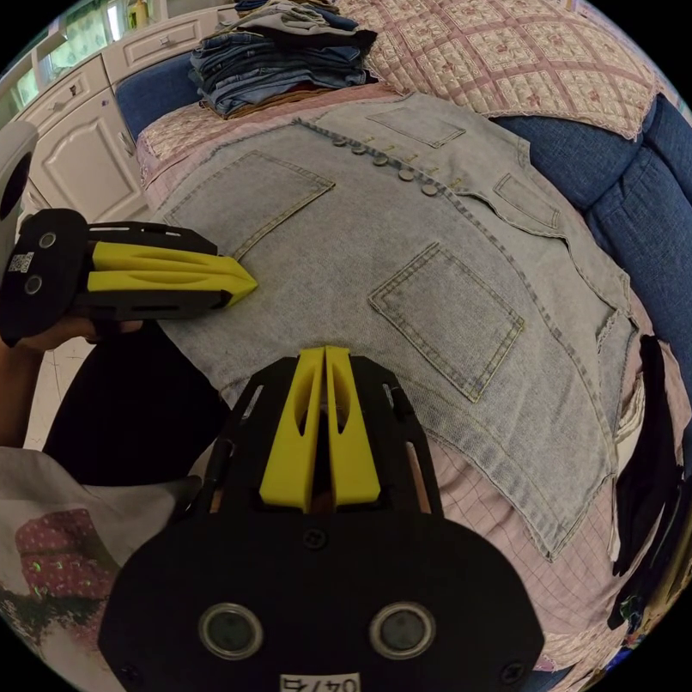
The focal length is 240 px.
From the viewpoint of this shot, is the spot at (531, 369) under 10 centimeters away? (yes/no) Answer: no
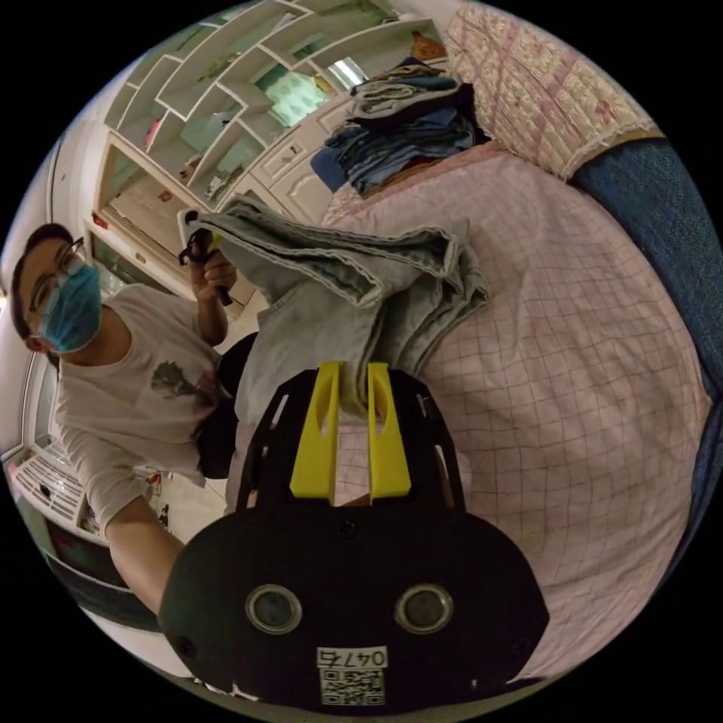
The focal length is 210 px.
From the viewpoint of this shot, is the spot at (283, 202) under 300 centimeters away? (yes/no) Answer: yes
